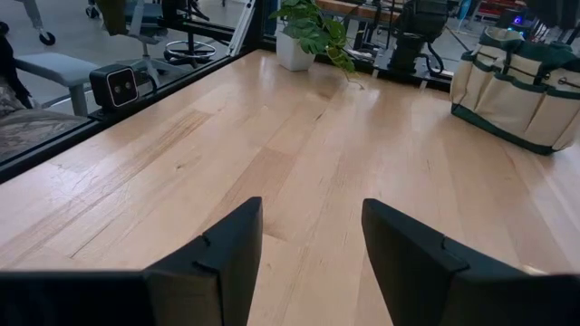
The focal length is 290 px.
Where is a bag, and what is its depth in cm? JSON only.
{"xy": [517, 78], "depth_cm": 43.1}
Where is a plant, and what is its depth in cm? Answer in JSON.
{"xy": [319, 32], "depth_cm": 53.9}
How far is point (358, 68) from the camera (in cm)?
67.6
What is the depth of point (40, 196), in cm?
25.7
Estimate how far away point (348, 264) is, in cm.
23.9
